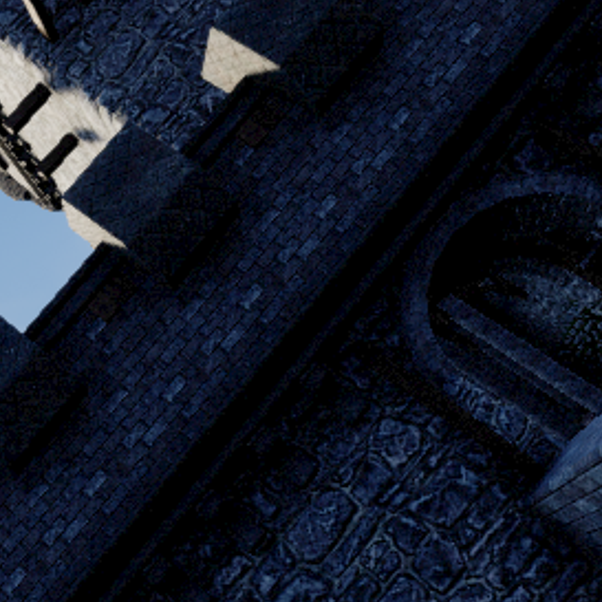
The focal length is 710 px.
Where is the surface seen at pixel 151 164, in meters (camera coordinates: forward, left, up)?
(9.30, 1.90, 1.63)

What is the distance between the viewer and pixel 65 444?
8.36m

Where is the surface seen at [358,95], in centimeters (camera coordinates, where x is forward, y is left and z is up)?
(1008, -70, 254)

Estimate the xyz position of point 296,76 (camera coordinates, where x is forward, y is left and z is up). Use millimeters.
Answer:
(9759, 100, 2707)

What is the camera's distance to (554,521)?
7702 millimetres

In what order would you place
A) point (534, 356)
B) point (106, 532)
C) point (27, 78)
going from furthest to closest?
point (27, 78)
point (534, 356)
point (106, 532)

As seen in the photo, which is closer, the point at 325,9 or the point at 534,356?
the point at 325,9

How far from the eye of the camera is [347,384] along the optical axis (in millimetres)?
8901

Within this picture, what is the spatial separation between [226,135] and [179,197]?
1277 mm

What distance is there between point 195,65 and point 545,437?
487 inches

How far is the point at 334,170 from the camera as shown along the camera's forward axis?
9.64 metres

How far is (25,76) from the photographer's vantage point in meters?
18.8

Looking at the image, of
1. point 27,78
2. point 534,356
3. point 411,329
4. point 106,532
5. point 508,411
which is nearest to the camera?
point 106,532

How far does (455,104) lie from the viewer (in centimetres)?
988

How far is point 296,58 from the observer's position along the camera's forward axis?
9.81m

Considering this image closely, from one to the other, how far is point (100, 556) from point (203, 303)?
3375 mm

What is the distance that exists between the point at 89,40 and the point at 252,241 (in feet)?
35.5

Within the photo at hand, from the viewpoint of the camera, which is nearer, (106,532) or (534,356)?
(106,532)

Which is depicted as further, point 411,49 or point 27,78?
point 27,78

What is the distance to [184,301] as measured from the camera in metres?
9.05

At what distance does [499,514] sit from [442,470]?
2.70 feet

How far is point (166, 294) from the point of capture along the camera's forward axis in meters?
9.11

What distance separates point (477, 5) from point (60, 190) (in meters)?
19.7
